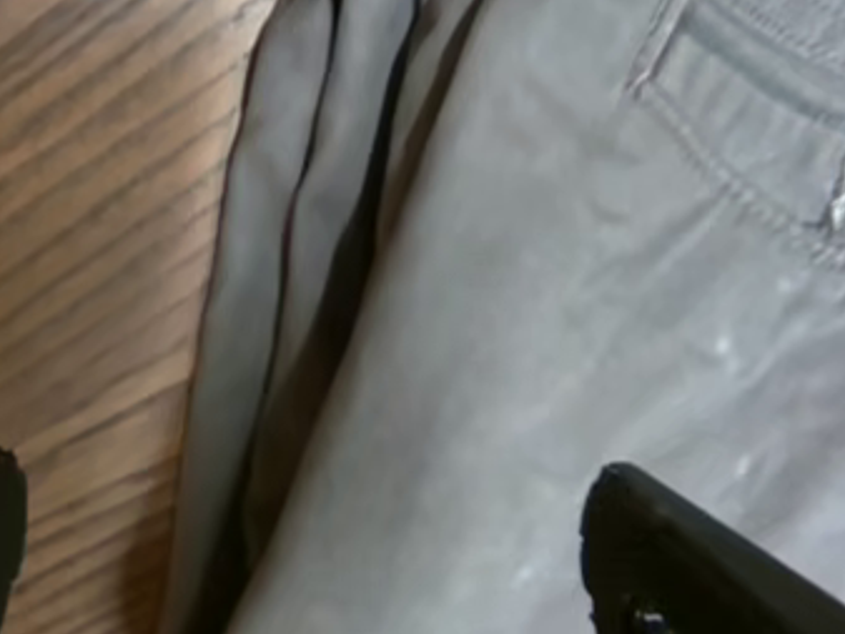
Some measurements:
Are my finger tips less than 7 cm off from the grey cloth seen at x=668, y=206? no
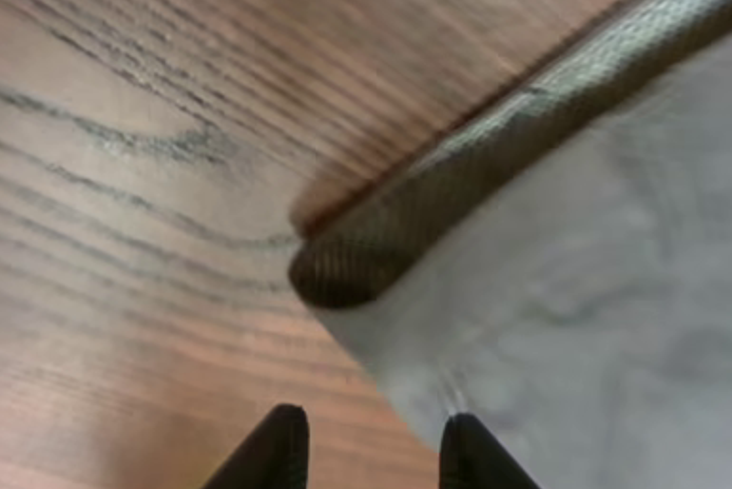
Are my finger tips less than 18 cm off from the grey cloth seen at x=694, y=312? yes
